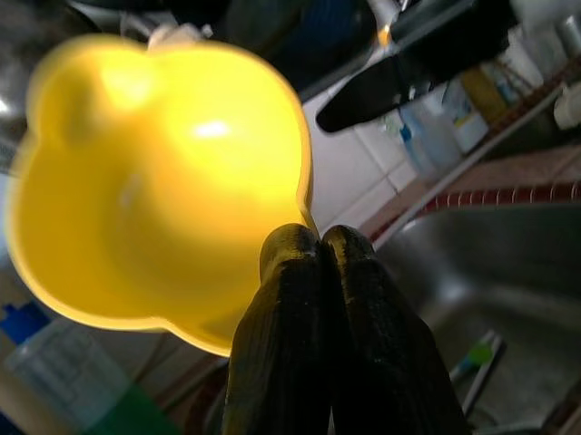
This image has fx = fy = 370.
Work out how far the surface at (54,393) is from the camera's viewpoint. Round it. 30 centimetres
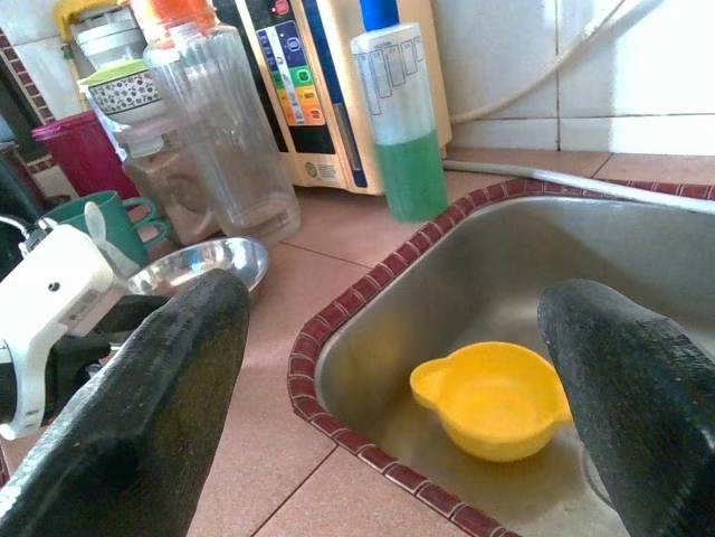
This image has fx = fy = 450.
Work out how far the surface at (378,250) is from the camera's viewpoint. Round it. 41 centimetres
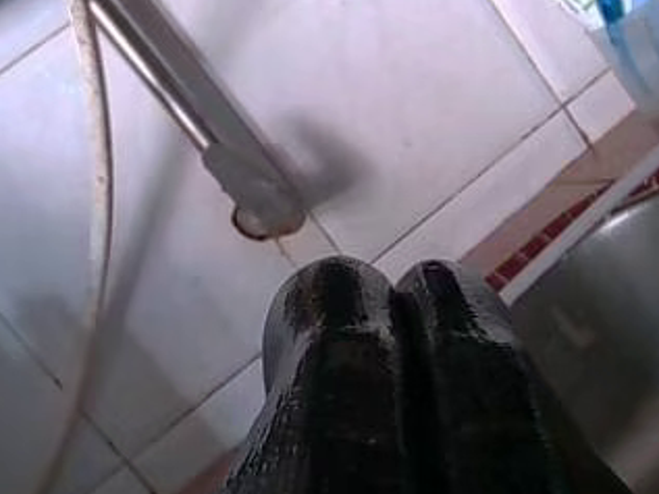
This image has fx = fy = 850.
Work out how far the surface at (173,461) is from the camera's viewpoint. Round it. 53 centimetres
